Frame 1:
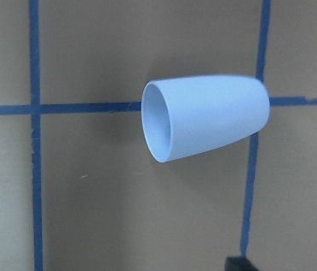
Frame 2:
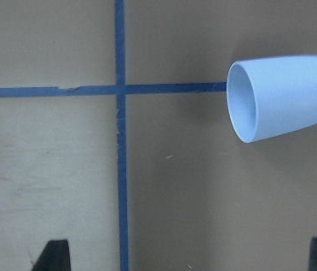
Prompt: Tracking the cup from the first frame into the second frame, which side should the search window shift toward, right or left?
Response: right

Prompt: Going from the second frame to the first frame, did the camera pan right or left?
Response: right

